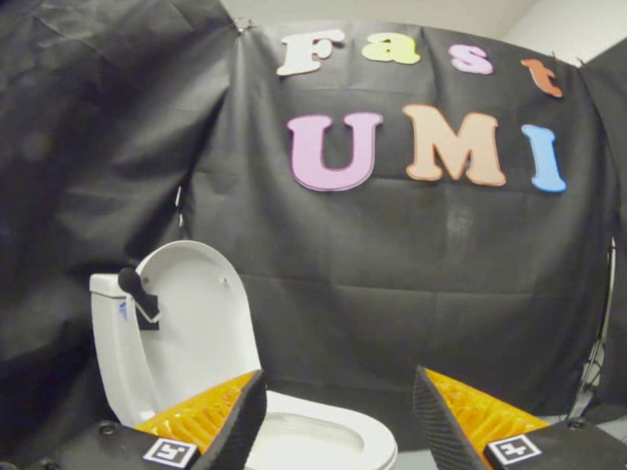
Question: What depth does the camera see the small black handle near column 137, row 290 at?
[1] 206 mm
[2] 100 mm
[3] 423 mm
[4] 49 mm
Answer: 3

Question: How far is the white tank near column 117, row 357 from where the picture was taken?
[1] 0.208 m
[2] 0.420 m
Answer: 2

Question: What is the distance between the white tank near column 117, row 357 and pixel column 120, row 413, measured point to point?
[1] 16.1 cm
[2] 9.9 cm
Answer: 1

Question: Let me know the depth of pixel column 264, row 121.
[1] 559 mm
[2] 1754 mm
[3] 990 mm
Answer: 3

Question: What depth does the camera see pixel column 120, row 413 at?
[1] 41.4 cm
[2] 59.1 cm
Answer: 1

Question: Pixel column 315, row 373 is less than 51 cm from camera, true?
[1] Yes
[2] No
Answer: 2

